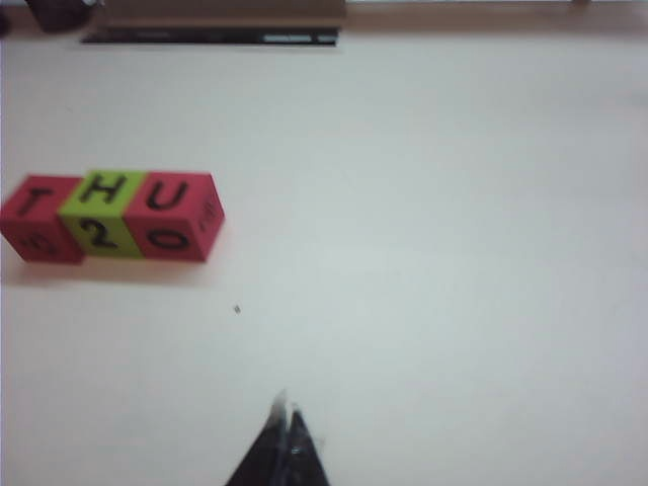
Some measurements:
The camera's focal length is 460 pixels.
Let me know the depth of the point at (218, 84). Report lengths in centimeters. approximately 53.4 cm
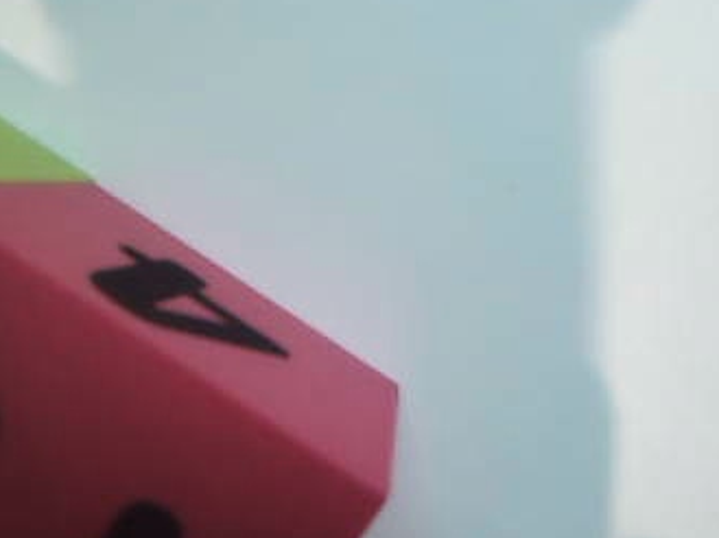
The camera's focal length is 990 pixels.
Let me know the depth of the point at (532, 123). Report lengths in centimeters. approximately 13.4 cm
